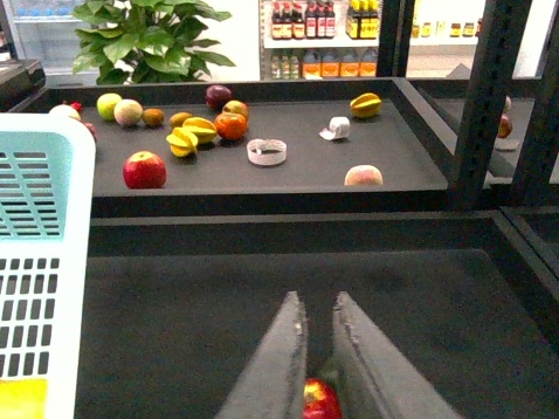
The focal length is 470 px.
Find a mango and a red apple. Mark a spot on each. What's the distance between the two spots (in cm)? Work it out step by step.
Mango: at (365, 105), depth ≈ 136.2 cm
Red apple: at (144, 170), depth ≈ 101.8 cm
Offset across the image ≈ 59.3 cm
Depth offset = 136.2 - 101.8 = 34.4 cm
Distance = √(offset across the image² + depth offset²) = √(59.3² + 34.4²) = 68.6 cm
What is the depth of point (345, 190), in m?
0.886
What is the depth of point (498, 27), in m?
0.684
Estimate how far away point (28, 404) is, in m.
0.399
